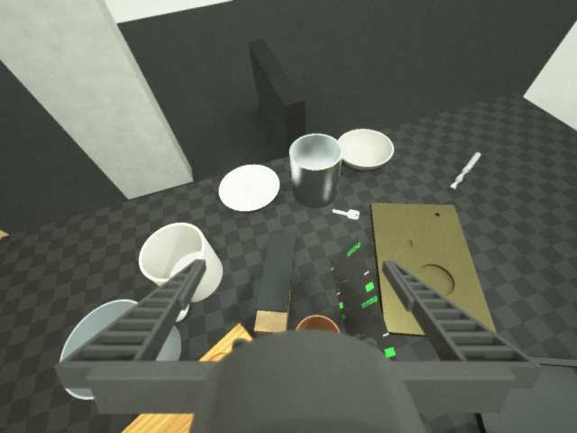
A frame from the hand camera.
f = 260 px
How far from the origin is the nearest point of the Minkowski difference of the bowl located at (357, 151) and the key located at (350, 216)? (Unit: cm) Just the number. 8.4
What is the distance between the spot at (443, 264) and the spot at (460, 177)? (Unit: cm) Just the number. 19.0
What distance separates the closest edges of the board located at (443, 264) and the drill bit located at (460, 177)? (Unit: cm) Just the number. 4.0
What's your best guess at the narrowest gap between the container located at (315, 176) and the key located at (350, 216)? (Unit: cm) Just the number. 1.4
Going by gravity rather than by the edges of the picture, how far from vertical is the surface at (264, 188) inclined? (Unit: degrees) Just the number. 90
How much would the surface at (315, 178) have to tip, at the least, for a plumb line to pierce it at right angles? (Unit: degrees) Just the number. 90
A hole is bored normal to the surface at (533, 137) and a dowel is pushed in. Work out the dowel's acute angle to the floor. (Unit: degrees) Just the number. 90
